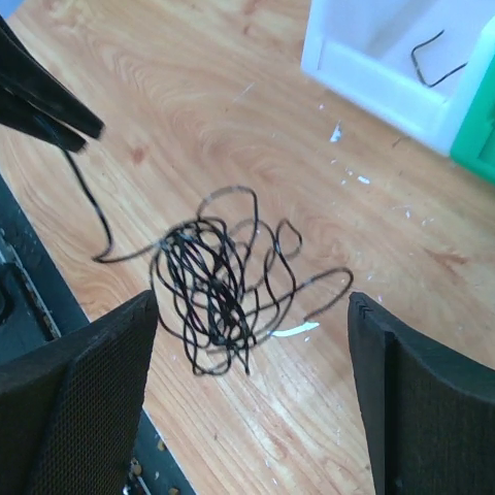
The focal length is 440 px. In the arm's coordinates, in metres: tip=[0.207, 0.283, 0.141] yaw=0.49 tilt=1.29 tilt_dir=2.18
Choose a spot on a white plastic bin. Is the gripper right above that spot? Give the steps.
White plastic bin: at (364, 33)
Going straight down, the gripper lands at: (340, 358)
Gap right in the image ≈ 0.035 m
Gap up in the image ≈ 0.217 m
Image right, in the arm's axes = (cos(yaw), sin(yaw)) = (cos(0.49), sin(0.49)) = (0.882, 0.471)
Image up, in the arm's axes = (-sin(yaw), cos(yaw)) = (-0.471, 0.882)
Move = gap right × image right + gap up × image up = 0.035 × (0.882, 0.471) + 0.217 × (-0.471, 0.882) = (-0.071, 0.208) m
Goal = tip + move = (0.207, 0.283) + (-0.071, 0.208) = (0.136, 0.491) m
Distance to move = √((-0.071)² + 0.208²) = 0.220 m
Lined up (within 0.02 m)? 0.220 ≥ 0.02, so no
